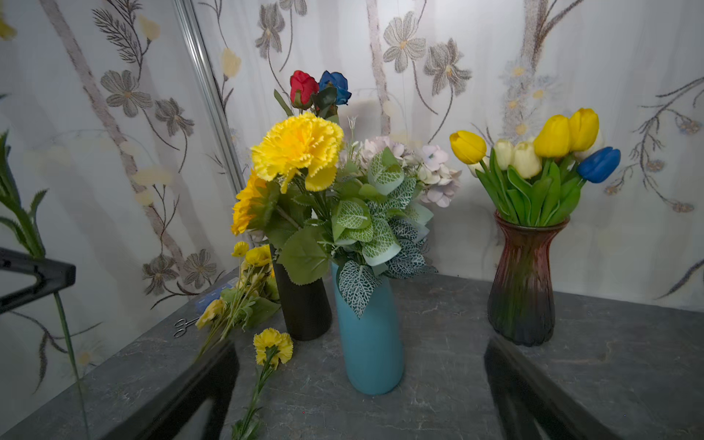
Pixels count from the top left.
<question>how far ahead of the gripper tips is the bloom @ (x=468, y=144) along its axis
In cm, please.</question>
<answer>Estimated 24.4 centimeters.</answer>
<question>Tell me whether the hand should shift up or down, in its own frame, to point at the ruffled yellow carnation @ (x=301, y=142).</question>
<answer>The gripper should go up.</answer>
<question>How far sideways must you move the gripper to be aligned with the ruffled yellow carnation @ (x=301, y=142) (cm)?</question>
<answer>That's 4.8 centimeters to the left.</answer>
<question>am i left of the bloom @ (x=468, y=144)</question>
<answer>Yep.</answer>
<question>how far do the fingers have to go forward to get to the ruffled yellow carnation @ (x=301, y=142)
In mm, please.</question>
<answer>About 148 millimeters along the axis.</answer>
